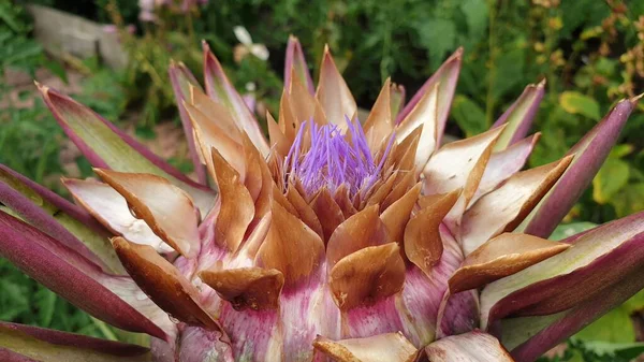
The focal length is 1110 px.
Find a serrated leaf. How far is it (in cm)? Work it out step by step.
Location: (580, 104)
Edges: (559, 96), (600, 114)
Apparent span = √((600 - 559)² + (114 - 96)²) = 45 px
True span ≈ 2.9 cm
Depth = focal length × true span / apparent span = 1110 × 2.9 / 45 = 71.5 cm
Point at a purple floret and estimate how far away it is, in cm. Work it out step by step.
Location: (333, 158)
Edges: (286, 159), (384, 158)
Apparent span = √((384 - 286)² + (159 - 158)²) = 98 px
True span ≈ 3.7 cm
Depth = focal length × true span / apparent span = 1110 × 3.7 / 98 = 41.9 cm
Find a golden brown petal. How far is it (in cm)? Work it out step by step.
Location: (502, 259)
Edges: (450, 279), (569, 244)
Apparent span = √((569 - 450)² + (279 - 244)²) = 124 px
True span ≈ 4.4 cm
Depth = focal length × true span / apparent span = 1110 × 4.4 / 124 = 39.4 cm
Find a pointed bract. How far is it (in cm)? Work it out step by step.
Location: (579, 171)
Edges: (533, 234), (633, 98)
Apparent span = √((633 - 533)² + (234 - 98)²) = 169 px
True span ≈ 6.5 cm
Depth = focal length × true span / apparent span = 1110 × 6.5 / 169 = 42.7 cm
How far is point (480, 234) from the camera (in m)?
0.42
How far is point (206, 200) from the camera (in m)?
0.46
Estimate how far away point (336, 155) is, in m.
0.41
